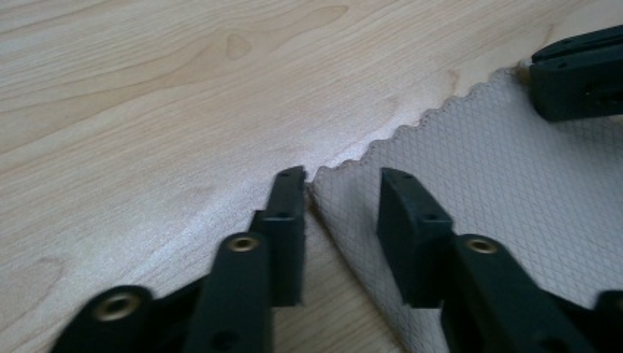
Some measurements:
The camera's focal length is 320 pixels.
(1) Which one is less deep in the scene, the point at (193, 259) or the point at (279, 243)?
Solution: the point at (279, 243)
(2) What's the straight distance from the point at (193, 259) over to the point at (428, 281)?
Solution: around 2.9 inches
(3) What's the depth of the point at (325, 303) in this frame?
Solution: around 4.0 inches
